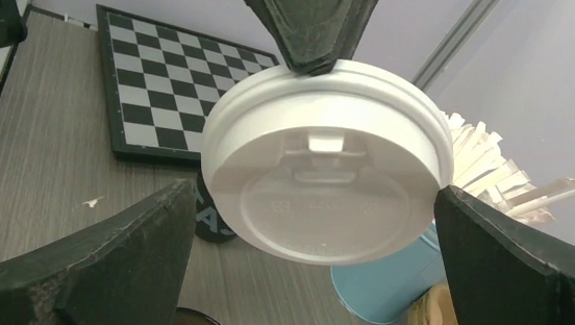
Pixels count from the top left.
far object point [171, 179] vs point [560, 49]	point [560, 49]
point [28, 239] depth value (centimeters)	40.1
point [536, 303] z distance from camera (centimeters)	7.8
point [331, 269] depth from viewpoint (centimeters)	54.3
